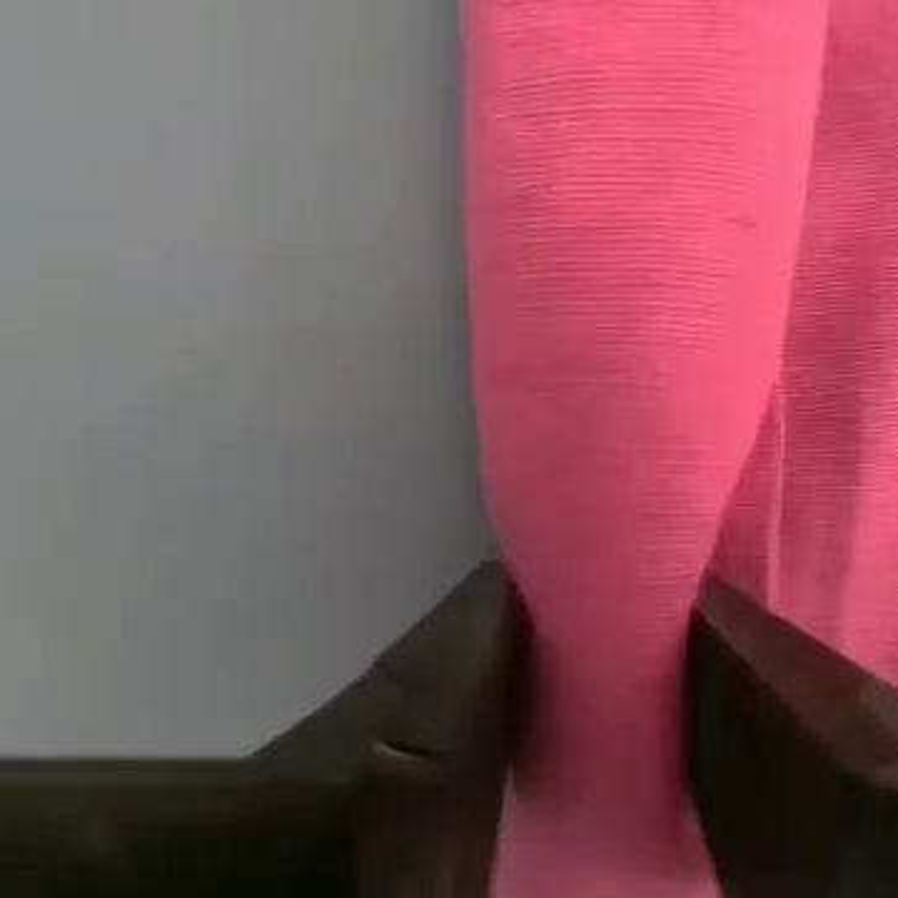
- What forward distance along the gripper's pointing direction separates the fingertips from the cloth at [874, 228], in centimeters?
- 1.6 centimeters
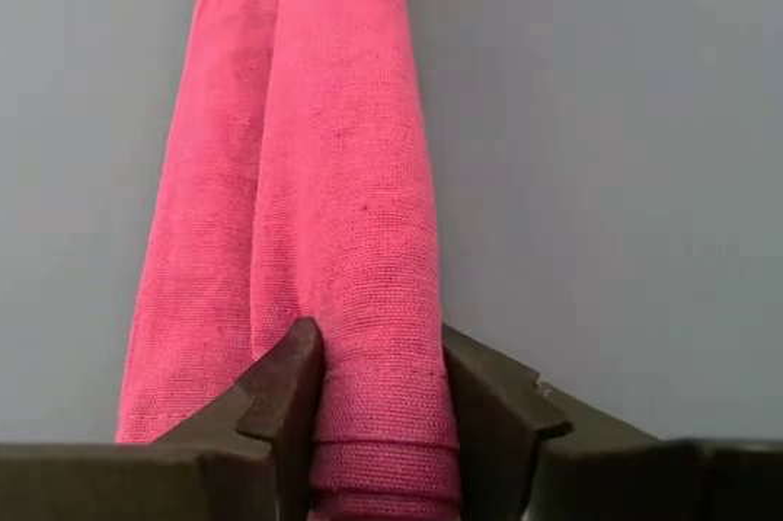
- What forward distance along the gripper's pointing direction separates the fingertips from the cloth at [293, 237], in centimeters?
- 1.0 centimeters
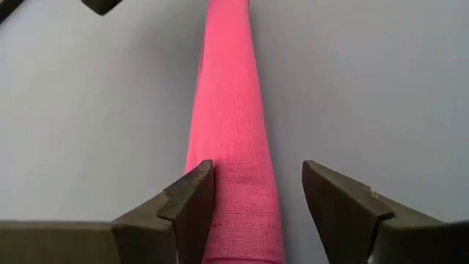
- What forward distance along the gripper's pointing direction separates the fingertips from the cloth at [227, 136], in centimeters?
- 1.8 centimeters
